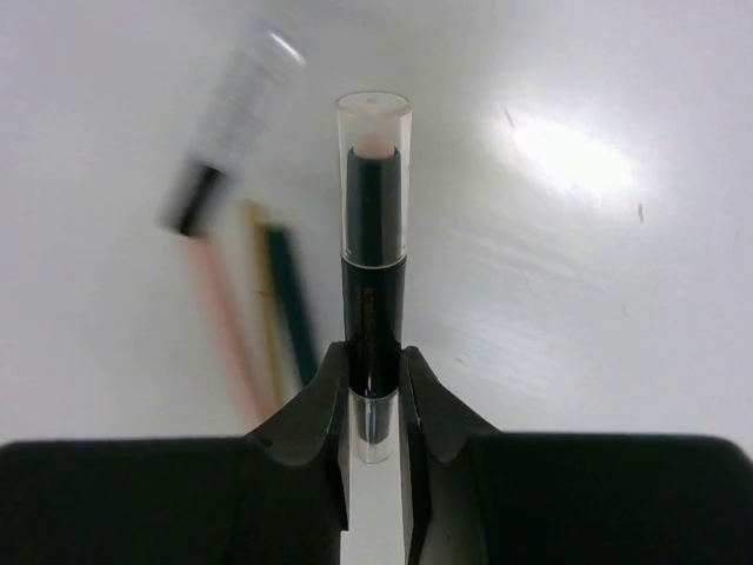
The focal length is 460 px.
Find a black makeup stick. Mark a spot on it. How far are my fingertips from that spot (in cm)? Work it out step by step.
Where the fingertips would meet: pixel (376, 355), depth ≈ 14.9 cm
Black makeup stick: pixel (372, 118), depth ≈ 9.3 cm
Ahead = object depth - fingertip depth = 9.3 - 14.9 = -5.6 cm
Right of the fingertips ≈ 0.0 cm
Down from the fingertips ≈ -5.6 cm
Straight-line distance = sqrt(ahead^2 + right^2 + down^2) = sqrt((-5.6)^2 + 0.0^2 + (-5.6)^2) = 7.9 cm
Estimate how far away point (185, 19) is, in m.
0.185
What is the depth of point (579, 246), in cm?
19.7
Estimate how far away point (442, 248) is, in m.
0.205
